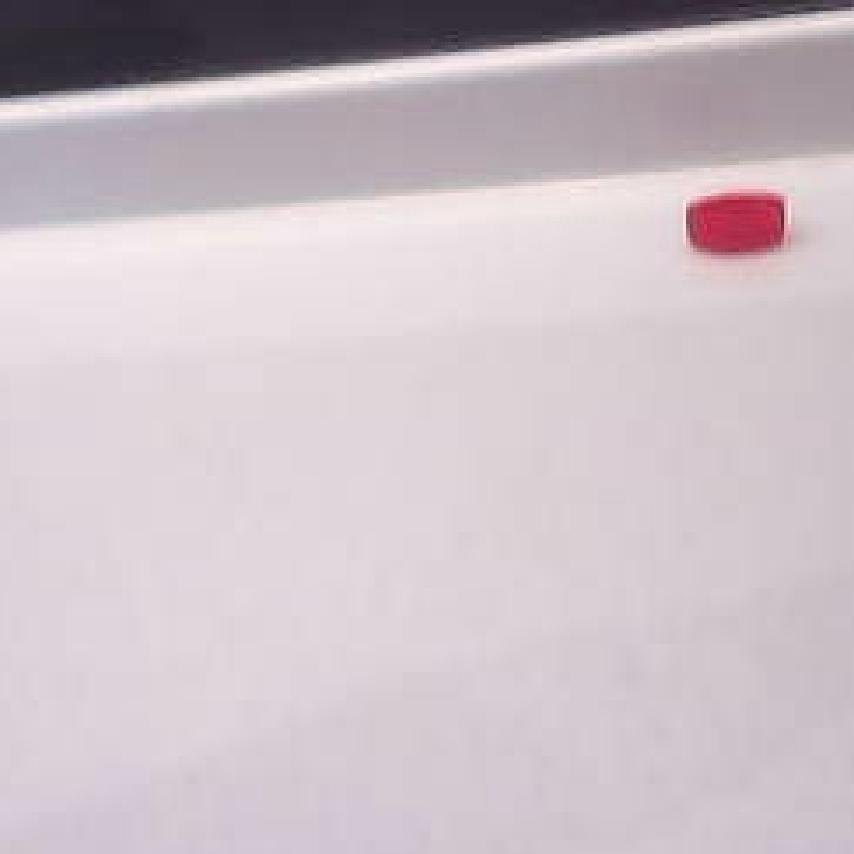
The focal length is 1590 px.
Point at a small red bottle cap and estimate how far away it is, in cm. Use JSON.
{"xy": [736, 222], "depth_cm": 54.5}
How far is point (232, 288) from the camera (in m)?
0.57
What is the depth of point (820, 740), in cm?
30.0
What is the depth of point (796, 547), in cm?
36.4
